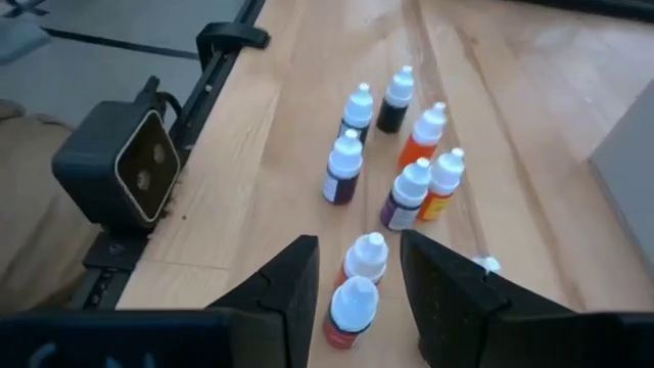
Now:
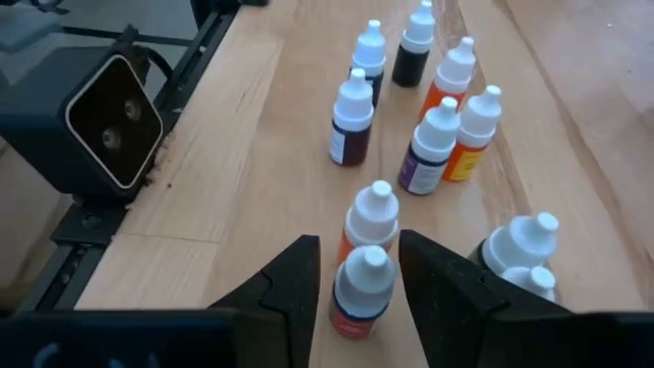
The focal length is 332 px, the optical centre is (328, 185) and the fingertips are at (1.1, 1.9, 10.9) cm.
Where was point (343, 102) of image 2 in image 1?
[337, 155]
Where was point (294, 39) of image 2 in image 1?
[291, 81]
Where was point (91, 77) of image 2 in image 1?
[133, 131]
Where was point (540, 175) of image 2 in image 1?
[495, 215]
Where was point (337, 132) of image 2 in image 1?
[331, 177]
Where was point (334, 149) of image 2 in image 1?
[327, 190]
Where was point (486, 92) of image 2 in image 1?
[452, 153]
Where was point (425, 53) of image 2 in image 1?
[405, 107]
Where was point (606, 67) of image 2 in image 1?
[553, 121]
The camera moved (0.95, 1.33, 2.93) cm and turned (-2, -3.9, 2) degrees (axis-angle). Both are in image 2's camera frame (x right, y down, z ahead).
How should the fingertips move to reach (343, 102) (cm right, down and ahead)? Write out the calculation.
Match in image 1: (337, 155)
Lens distortion: small
Without the rotation = (337, 155) rotated by (2, 3.9, -2) degrees = (359, 142)
Disparity in y = 142 − 102 = 40 px
Pixels from centre = 142 − 185 = -43 px
Depth = (focal length × move down − pixels from centre × move ahead) / disparity = (332 × 1.33 − (-43) × 2.93) / 40 = (441.56 − (-125.99)) / 40 = 567.55 / 40 = 14.2 cm
Right of the camera = (x − centre x) × depth / focal length = (343 − 328) × 14.2 / 332 = 0.6 cm
Down from the camera = (y − centre y) × depth / focal length = (102 − 185) × 14.2 / 332 = -3.5 cm
Offset = (right, down, depth) − fingertips = (0.6, -3.5, 14.2) − (1.1, 1.9, 10.9) = (-0.5, -5.4, 3.3) cm
Would closing now pinch that exact spot? no
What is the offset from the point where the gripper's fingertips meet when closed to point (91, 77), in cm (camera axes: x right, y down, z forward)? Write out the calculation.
Match in image 1: (133, 131)
Lens distortion: small
Without the rotation = (133, 131) rotated by (2, 3.9, -2) degrees = (159, 127)
Disparity in x = 159 − 91 = 68 px
Pixels from centre = 159 − 328 = -169 px
Depth = (focal length × move right − pixels from centre × move ahead) / disparity = (332 × 0.95 − (-169) × 2.93) / 68 = (315.4 − (-495.17)) / 68 = 810.57 / 68 = 11.9 cm
Right of the camera = (x − centre x) × depth / focal length = (91 − 328) × 11.9 / 332 = -8.5 cm
Down from the camera = (y − centre y) × depth / focal length = (77 − 185) × 11.9 / 332 = -3.9 cm
Offset = (right, down, depth) − fingertips = (-8.5, -3.9, 11.9) − (1.1, 1.9, 10.9) = (-9.6, -5.8, 1.0) cm
Would closing now pinch that exact spot? no
